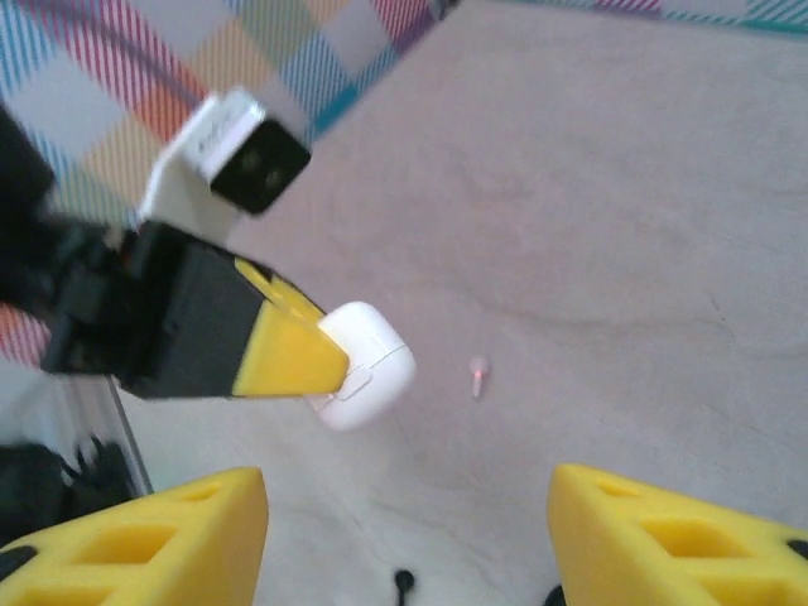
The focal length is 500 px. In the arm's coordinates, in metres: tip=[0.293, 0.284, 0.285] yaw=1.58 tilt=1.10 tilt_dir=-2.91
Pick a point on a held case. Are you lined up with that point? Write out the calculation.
Held case: at (368, 368)
Going straight down, the gripper lands at: (583, 591)
Gap right in the picture: about -0.038 m
Gap up in the picture: about 0.060 m
Picture right, in the arm's axes = (cos(yaw), sin(yaw)) = (cos(1.58), sin(1.58)) = (-0.009, 1.000)
Picture up, in the arm's axes = (-sin(yaw), cos(yaw)) = (-1.000, -0.009)
Move = gap right * picture right + gap up * picture up = -0.038 * (-0.009, 1.000) + 0.060 * (-1.000, -0.009) = (-0.060, -0.039) m
Goal = tip + move = (0.293, 0.284) + (-0.060, -0.039) = (0.233, 0.245) m
Distance to move = sqrt((-0.060)^2 + (-0.039)^2) = 0.072 m
Lined up (within 0.02 m)? 0.072 >= 0.02, so no
